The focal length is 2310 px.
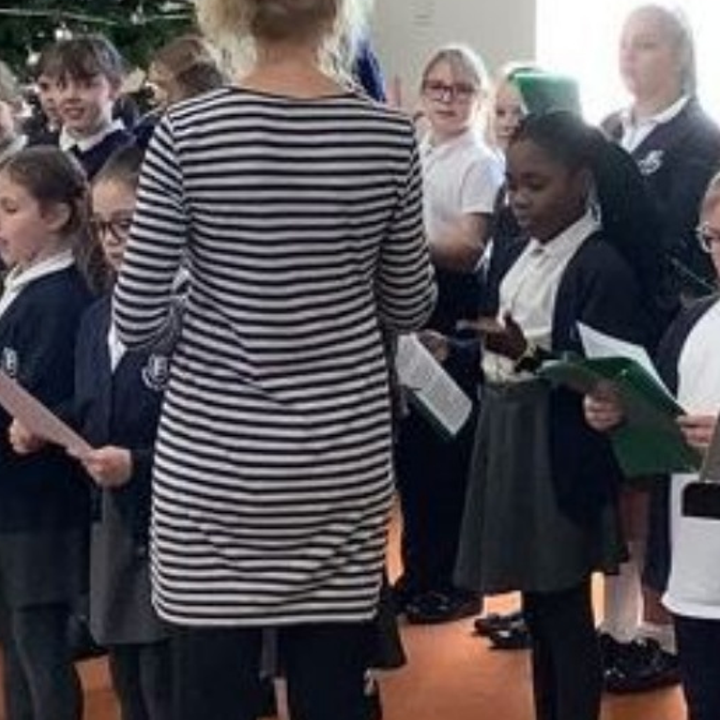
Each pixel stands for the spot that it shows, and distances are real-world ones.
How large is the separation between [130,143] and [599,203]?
0.85m

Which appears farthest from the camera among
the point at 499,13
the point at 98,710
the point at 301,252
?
the point at 499,13

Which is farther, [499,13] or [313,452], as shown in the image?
[499,13]

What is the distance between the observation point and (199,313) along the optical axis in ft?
9.21

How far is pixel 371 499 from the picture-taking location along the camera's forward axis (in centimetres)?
286

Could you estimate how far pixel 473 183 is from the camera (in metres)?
5.16

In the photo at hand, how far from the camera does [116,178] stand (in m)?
3.47

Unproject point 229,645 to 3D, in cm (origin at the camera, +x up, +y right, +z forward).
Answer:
(-35, -16, 284)

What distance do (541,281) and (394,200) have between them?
1071mm

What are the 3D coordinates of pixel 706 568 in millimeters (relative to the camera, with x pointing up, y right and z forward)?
(-305, 509, 3409)

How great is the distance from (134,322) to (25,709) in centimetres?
126

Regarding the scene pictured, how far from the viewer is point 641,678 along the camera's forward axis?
15.6 ft

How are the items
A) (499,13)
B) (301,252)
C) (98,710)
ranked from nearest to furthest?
(301,252), (98,710), (499,13)

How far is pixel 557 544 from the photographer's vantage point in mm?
3711

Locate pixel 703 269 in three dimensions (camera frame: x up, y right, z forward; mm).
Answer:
(182, 687, 4624)

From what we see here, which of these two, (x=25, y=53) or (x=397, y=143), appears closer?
(x=397, y=143)

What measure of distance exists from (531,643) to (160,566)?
125 cm

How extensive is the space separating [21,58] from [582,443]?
142 inches

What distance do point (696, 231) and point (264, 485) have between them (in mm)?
1916

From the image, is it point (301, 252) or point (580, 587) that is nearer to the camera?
point (301, 252)

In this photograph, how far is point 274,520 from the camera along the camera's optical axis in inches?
110

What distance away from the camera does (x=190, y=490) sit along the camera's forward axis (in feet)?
9.18

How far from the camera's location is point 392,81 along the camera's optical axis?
7262 mm
